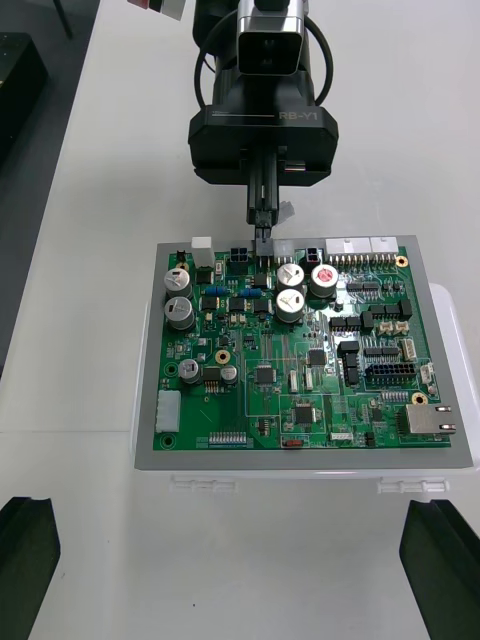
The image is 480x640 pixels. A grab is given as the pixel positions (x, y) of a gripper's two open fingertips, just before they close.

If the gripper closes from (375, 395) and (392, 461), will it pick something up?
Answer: No

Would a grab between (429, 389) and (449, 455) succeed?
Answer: Yes

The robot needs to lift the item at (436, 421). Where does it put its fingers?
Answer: [[417, 389], [429, 457]]

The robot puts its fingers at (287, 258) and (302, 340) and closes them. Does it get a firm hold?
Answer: Yes

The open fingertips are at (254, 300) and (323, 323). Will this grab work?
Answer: Yes

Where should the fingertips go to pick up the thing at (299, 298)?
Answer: [[258, 288], [349, 306]]

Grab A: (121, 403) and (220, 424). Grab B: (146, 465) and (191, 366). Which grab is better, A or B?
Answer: A

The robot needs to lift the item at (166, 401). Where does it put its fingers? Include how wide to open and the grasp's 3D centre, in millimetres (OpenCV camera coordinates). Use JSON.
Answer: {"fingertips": [[142, 412], [199, 412]], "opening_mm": 35, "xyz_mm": [-38, 55, 238]}

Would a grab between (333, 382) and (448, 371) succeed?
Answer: Yes

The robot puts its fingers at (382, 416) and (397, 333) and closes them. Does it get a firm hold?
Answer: No

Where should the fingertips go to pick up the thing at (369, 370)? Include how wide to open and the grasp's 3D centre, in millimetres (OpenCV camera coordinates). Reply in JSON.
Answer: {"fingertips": [[344, 369], [437, 377]], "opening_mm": 55, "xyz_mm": [95, 32, 239]}

